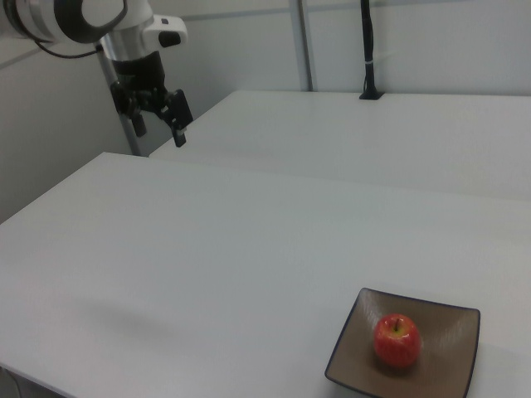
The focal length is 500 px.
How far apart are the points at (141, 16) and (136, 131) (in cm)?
23.1
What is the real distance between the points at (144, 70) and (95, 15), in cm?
14.0
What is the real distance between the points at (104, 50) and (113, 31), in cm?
4.5
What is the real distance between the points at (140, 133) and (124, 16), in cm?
24.4
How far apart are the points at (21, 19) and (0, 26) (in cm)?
3.6
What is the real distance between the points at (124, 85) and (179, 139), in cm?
12.7
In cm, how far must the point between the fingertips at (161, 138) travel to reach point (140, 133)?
4.4
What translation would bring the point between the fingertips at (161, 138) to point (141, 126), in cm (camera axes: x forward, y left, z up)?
1.1, 3.8, 2.4
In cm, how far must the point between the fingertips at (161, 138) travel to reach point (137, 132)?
4.7
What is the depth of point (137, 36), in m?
0.744
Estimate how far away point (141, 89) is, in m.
0.799
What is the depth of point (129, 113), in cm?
88.4
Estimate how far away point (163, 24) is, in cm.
76.9
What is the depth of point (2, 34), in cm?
68.4
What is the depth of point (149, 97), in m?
0.830
